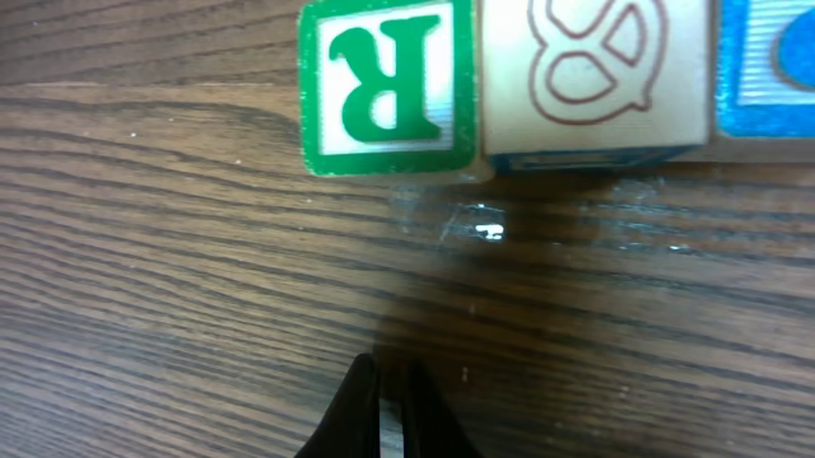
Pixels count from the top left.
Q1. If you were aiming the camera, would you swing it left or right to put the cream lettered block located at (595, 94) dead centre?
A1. right

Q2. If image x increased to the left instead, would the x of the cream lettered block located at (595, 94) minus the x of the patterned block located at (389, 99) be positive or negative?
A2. negative

